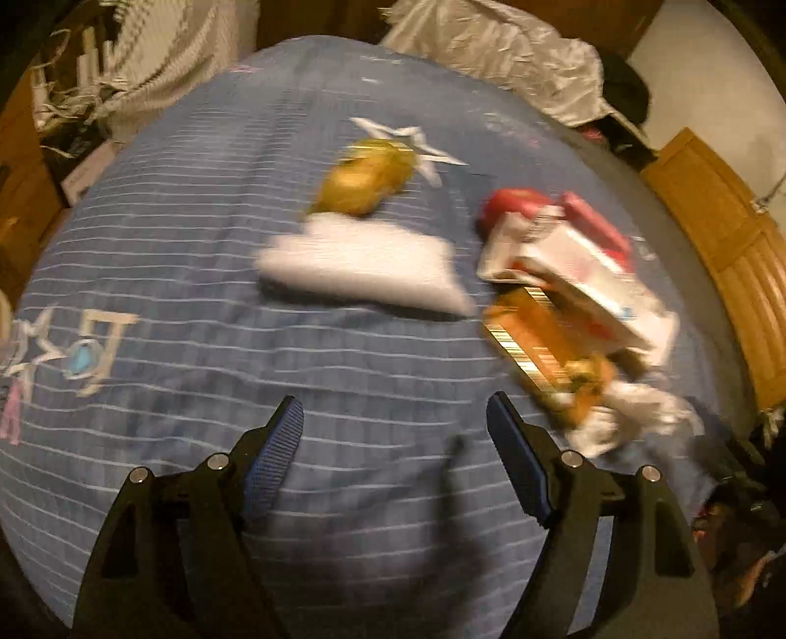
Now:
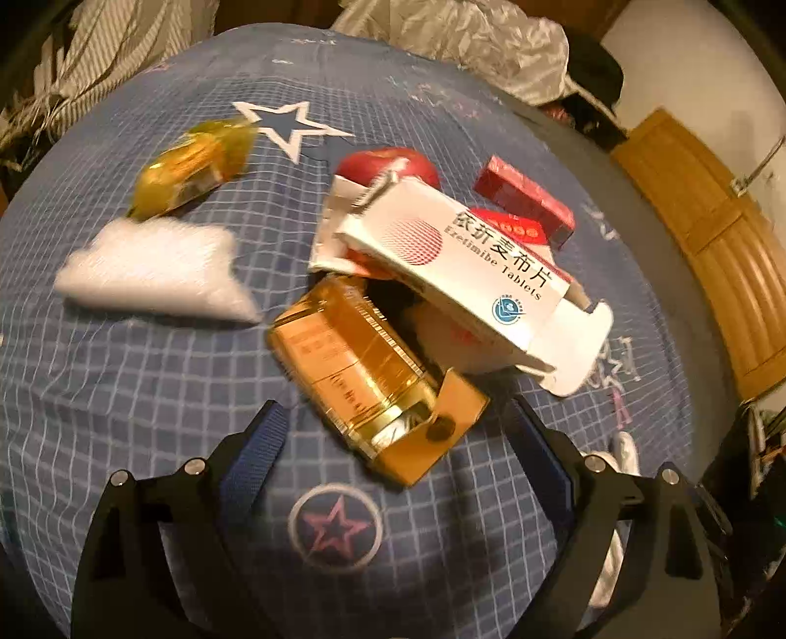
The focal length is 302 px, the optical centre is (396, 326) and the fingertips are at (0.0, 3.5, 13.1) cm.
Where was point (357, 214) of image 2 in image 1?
[532, 243]
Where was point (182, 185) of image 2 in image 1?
[373, 193]
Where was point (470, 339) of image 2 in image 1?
[600, 334]
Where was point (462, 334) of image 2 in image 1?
[594, 330]
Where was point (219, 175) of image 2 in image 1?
[390, 190]
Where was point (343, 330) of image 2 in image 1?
[533, 326]
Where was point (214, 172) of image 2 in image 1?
[389, 187]
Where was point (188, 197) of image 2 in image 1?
[373, 205]
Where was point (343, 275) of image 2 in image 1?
[533, 287]
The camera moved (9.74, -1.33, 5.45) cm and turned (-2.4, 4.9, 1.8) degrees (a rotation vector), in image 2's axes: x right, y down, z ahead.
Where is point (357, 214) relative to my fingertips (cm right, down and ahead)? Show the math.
In image 1: (532, 243)
Lens distortion: too large to triangulate
Estimated depth ≈ 14.0 cm
Right of the camera ≈ -1.9 cm
Down from the camera ≈ -5.5 cm
Offset = (right, down, depth) - fingertips = (-1.9, -5.5, 14.0) - (0.0, 3.5, 13.1) = (-1.9, -9.0, 0.9) cm
Between the fingers? no
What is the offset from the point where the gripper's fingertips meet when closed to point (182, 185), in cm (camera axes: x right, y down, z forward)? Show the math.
In image 1: (373, 193)
Lens distortion: too large to triangulate
Estimated depth ≈ 13.6 cm
Right of the camera ≈ -13.3 cm
Down from the camera ≈ -8.7 cm
Offset = (right, down, depth) - fingertips = (-13.3, -8.7, 13.6) - (0.0, 3.5, 13.1) = (-13.3, -12.2, 0.5) cm
Between the fingers? no
